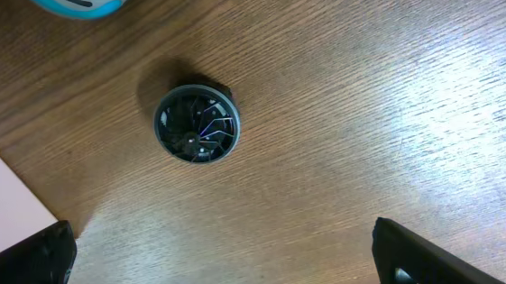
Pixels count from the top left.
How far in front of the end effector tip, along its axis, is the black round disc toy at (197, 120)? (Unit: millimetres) 85
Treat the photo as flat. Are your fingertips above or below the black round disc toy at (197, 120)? below
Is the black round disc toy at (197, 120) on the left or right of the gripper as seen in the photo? left
